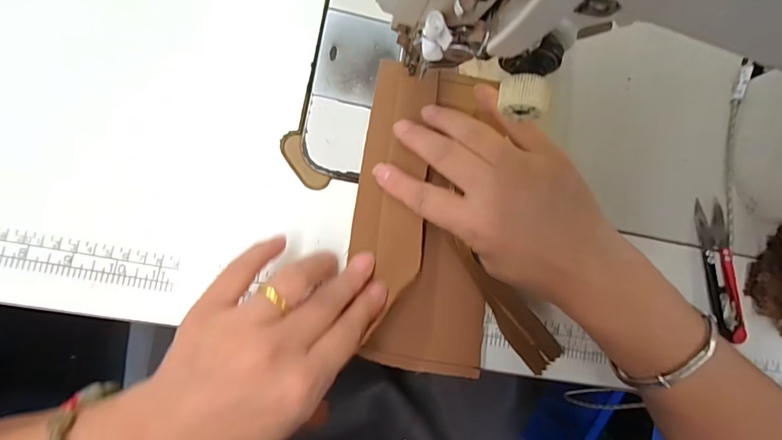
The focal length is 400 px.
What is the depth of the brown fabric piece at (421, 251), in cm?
27.2
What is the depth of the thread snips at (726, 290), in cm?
29.8
